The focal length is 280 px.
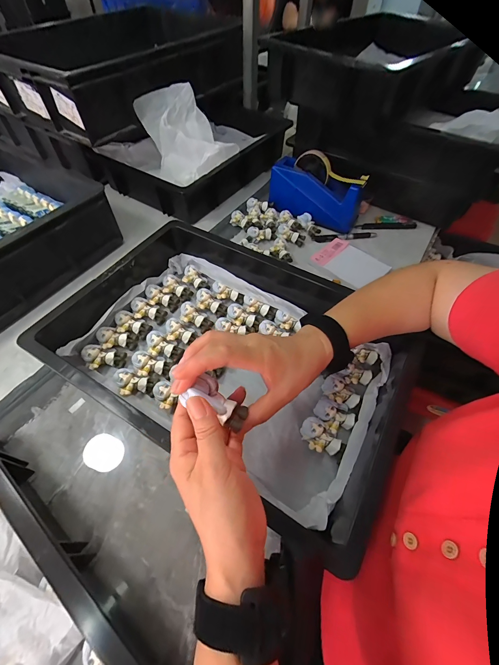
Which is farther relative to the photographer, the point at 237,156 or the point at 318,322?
the point at 237,156

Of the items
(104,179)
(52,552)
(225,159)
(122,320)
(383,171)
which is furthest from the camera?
(104,179)

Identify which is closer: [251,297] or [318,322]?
[318,322]

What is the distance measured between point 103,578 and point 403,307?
431 mm

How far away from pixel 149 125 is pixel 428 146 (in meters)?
0.55

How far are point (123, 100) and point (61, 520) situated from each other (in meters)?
0.75

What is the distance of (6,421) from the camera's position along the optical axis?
1.273ft

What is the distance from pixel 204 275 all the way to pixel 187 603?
1.480 feet

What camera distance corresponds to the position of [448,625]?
18.2cm

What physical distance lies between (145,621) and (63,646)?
0.07m

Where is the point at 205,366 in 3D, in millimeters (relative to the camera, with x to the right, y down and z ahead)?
(-34, 26, 219)

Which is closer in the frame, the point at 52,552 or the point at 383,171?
the point at 52,552

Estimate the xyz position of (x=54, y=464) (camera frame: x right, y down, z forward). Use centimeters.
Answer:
(-24.6, 16.7, 35.7)

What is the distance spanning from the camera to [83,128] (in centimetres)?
56.4

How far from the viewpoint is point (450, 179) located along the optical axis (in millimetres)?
461

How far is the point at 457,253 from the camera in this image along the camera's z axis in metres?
0.60

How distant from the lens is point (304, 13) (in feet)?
2.60

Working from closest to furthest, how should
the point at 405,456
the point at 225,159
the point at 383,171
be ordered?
the point at 405,456, the point at 383,171, the point at 225,159

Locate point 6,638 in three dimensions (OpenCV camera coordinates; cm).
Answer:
(-20.6, 25.9, 23.9)

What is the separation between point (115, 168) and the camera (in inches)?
24.97

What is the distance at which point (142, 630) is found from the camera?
26.9 centimetres

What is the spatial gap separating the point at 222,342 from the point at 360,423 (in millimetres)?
212

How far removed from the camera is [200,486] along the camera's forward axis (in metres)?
0.20
